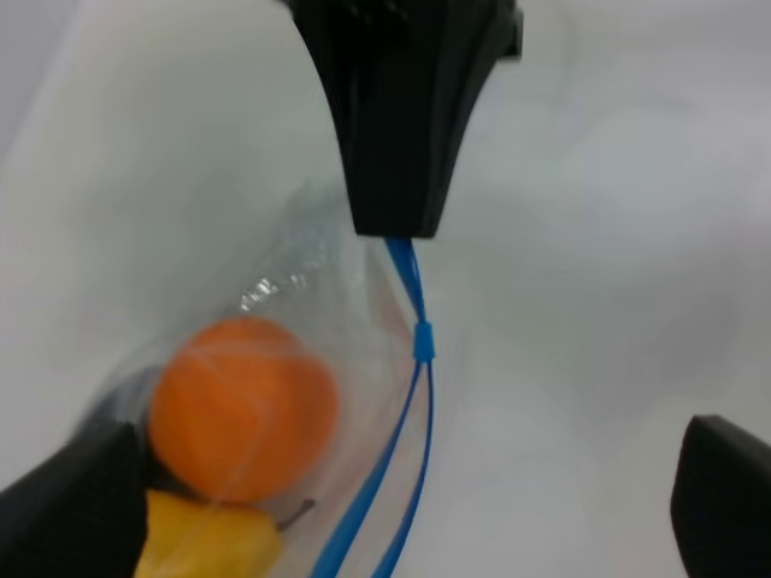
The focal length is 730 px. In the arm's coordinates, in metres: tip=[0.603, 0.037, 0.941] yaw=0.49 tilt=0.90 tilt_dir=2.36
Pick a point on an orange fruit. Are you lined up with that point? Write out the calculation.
Orange fruit: at (242, 411)
Going straight down, the gripper lands at: (576, 568)
Offset right in the image ≈ -0.121 m
Offset up in the image ≈ 0.061 m
Image right, in the arm's axes = (cos(yaw), sin(yaw)) = (cos(0.49), sin(0.49)) = (0.882, 0.471)
Image up, in the arm's axes = (-sin(yaw), cos(yaw)) = (-0.471, 0.882)
Move = offset right · image right + offset up · image up = -0.121 · (0.882, 0.471) + 0.061 · (-0.471, 0.882) = (-0.135, -0.003) m
Target = tip + move = (0.603, 0.037) + (-0.135, -0.003) = (0.468, 0.034) m
Length of the move = √((-0.135)² + (-0.003)²) = 0.135 m
Lined up (within 0.02 m)? 0.135 ≥ 0.02, so no
